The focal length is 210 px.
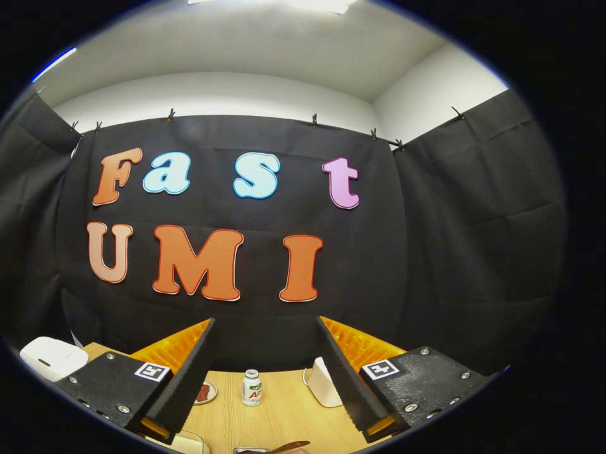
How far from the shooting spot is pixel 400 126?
1538 mm

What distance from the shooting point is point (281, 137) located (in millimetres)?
913

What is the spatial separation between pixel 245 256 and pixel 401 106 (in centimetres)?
207.1

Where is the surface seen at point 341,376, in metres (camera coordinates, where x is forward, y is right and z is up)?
(0.080, 0.027, -0.091)

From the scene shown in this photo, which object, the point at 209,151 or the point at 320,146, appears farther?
the point at 320,146

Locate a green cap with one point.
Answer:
(250,387)

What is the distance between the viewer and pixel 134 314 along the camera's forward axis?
1.905 ft

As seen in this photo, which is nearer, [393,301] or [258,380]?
[258,380]

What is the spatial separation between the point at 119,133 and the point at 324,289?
144.0 centimetres

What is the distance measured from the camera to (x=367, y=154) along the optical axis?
1.058m

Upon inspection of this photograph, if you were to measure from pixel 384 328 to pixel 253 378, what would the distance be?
2.472 ft

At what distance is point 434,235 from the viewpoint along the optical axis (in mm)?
858

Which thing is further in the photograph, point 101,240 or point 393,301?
point 393,301

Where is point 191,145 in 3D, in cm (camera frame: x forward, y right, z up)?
(77.7, -50.4, 44.8)

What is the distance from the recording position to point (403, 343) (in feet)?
2.620

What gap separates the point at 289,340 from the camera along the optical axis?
0.760 metres

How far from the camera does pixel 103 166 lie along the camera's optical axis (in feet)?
2.024

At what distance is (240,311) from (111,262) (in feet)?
2.146

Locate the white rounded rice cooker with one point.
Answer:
(52, 357)
